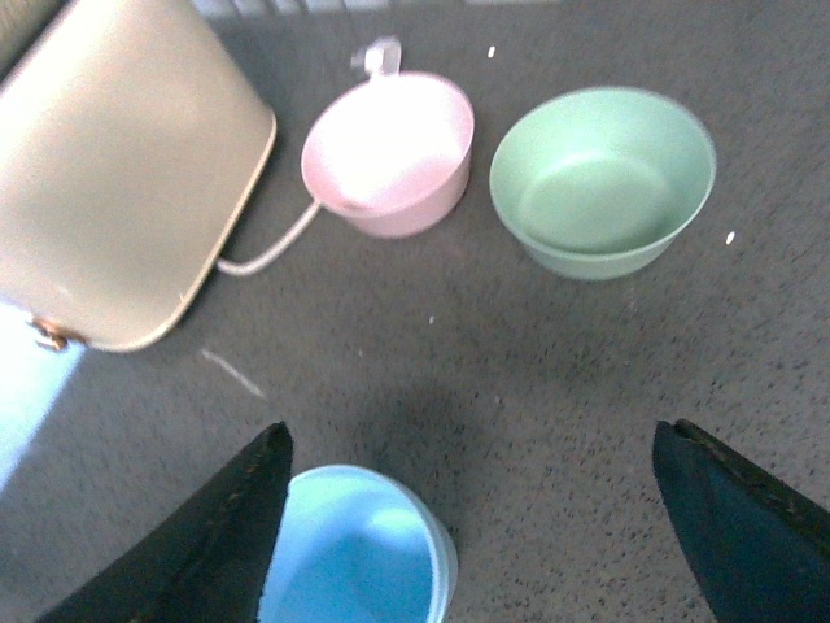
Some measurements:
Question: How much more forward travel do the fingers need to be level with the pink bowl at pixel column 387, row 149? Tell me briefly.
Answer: Something like 31.8 cm.

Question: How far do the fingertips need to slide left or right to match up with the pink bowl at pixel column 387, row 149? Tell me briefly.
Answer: About 3.0 cm left, I think.

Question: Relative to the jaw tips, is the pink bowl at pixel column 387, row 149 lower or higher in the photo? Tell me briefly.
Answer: The pink bowl at pixel column 387, row 149 is higher in the photo.

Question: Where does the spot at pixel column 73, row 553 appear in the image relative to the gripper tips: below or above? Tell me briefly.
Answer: The spot at pixel column 73, row 553 appears below the gripper tips in the image.

